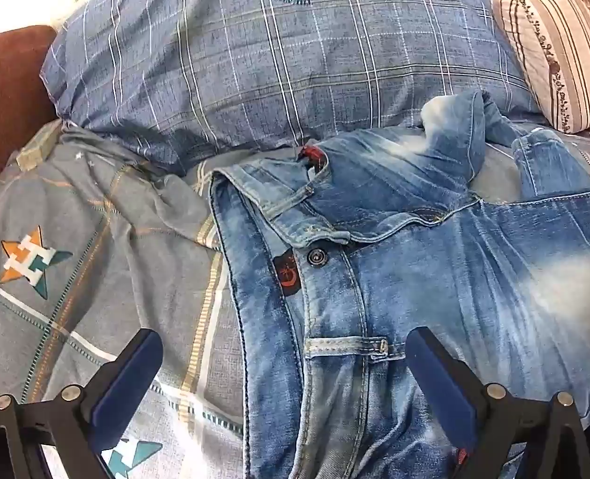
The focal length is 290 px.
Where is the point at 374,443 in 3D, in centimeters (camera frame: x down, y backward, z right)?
(10.9, -12.3, 4.4)

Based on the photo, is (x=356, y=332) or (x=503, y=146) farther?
(x=503, y=146)

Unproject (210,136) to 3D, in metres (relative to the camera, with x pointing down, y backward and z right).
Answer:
(-0.181, -0.467, -0.146)

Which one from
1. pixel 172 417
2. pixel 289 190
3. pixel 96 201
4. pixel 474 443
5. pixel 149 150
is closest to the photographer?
pixel 474 443

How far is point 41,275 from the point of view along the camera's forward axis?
9.53 inches

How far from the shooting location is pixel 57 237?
0.298 m

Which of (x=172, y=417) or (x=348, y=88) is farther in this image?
(x=348, y=88)

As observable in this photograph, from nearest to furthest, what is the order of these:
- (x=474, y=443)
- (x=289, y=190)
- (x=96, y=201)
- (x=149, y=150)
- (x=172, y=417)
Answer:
1. (x=474, y=443)
2. (x=172, y=417)
3. (x=289, y=190)
4. (x=96, y=201)
5. (x=149, y=150)

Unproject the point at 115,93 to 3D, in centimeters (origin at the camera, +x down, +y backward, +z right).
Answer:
(-28.2, -41.9, -33.7)

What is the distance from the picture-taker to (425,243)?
0.213 metres

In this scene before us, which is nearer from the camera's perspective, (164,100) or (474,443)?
(474,443)

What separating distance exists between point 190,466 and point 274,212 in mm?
229

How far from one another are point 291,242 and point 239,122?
0.317m

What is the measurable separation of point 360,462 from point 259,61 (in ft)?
1.746

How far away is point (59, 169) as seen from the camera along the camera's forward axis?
0.385 metres

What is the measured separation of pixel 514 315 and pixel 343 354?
128mm

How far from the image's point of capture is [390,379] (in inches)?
5.84

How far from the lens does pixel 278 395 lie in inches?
6.50

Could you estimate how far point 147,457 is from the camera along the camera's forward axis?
5.74 inches

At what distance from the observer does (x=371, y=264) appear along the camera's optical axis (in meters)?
0.212

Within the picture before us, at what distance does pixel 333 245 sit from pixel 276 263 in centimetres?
5.1

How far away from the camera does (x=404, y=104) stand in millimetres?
454
